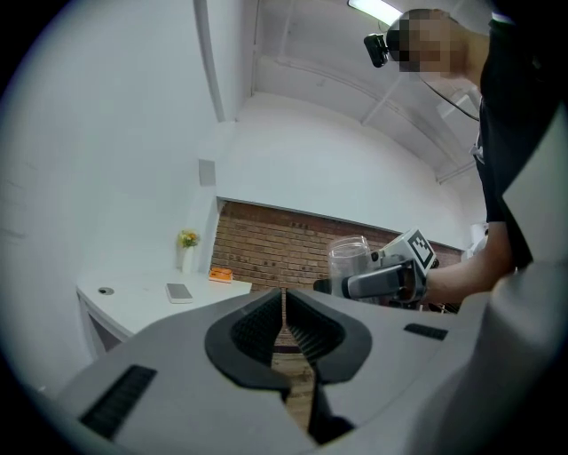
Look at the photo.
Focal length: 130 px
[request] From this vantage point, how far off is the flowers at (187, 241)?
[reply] 800 mm
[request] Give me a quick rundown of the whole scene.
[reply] A wrist-view fisheye shot looks past dark gripper fingers into a white-walled room with a brick section at the back. A person in a dark top with a head-mounted device is on the right, with a gripper device by their hand next to a clear container. On the left, a white surface holds yellow flowers, a flat phone-like device and an orange item.
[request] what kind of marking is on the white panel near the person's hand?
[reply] It's a black-and-white square marker, like a fiducial tag.
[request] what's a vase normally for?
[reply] It's normally used to hold and display flowers.
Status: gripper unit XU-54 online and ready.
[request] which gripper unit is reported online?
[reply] The gripper unit reported online is XU-54.
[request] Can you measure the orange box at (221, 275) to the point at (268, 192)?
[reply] 763 mm
